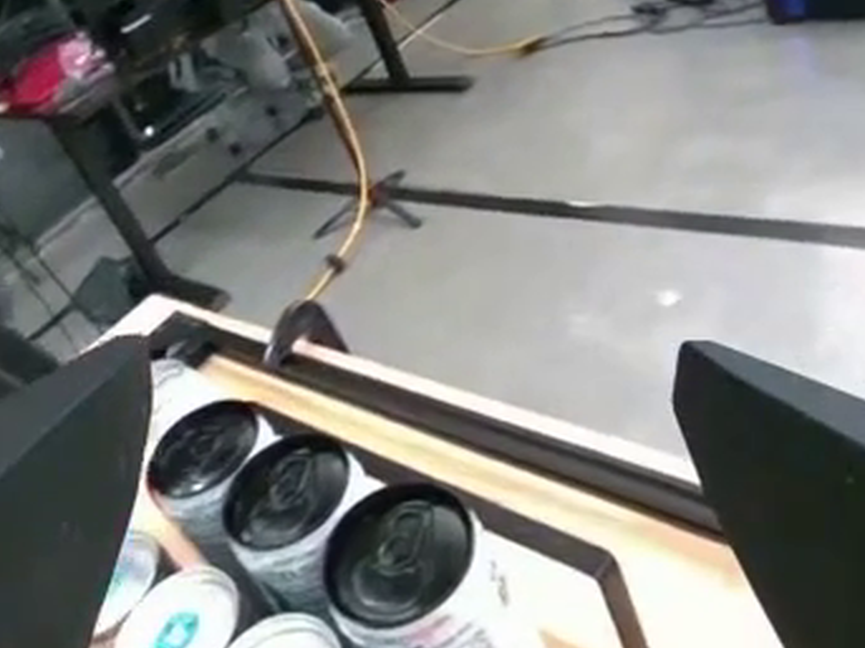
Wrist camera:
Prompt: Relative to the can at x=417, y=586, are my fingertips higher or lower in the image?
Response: In the image, the fingertips appear higher than the can at x=417, y=586.

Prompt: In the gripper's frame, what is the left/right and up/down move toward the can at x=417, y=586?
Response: Move 8 mm to the right and 139 mm down.

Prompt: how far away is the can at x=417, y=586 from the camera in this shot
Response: Depth: 255 mm.

